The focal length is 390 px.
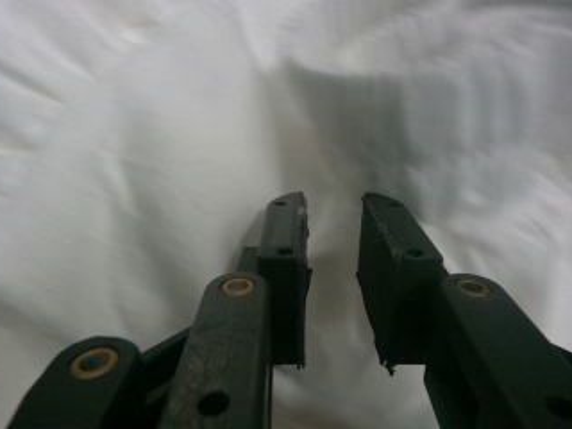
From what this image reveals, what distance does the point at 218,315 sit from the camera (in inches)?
2.59

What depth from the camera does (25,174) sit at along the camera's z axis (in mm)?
165

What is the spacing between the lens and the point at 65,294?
0.467 feet

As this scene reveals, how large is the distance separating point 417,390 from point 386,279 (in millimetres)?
59

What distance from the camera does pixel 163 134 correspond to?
17.8 centimetres

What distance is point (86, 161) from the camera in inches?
6.71

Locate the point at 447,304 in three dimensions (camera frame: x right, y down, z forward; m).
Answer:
(0.028, 0.016, 0.067)

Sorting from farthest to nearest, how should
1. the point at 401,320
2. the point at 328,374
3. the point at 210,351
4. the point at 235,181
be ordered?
1. the point at 235,181
2. the point at 328,374
3. the point at 401,320
4. the point at 210,351

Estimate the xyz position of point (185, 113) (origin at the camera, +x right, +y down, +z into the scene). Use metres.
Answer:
(-0.048, -0.048, 0.184)

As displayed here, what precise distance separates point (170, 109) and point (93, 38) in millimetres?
67

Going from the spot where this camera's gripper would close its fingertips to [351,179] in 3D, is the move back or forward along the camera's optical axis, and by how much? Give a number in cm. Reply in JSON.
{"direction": "forward", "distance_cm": 5.7}

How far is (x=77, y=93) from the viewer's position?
189 mm

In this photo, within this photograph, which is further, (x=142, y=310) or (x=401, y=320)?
(x=142, y=310)

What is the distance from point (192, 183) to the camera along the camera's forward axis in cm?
16.9

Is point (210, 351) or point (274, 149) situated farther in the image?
point (274, 149)

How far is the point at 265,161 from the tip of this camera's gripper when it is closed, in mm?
74

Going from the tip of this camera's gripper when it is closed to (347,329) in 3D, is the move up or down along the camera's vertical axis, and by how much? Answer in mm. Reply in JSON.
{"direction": "down", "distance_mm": 32}

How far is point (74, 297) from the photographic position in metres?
0.142

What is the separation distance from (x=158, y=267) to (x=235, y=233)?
0.033 metres

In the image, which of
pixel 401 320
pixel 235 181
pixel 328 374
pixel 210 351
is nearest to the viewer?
pixel 210 351

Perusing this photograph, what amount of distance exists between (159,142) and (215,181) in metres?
0.033

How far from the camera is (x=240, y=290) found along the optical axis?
0.242ft

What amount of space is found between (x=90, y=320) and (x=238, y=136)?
0.097 m

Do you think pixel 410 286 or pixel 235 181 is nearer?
pixel 410 286

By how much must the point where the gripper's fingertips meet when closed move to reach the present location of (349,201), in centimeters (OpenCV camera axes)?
(1.4, -1.3, 5.3)

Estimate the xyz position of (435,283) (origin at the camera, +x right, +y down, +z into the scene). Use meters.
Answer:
(0.030, 0.014, 0.077)

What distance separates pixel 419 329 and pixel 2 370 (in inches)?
5.22
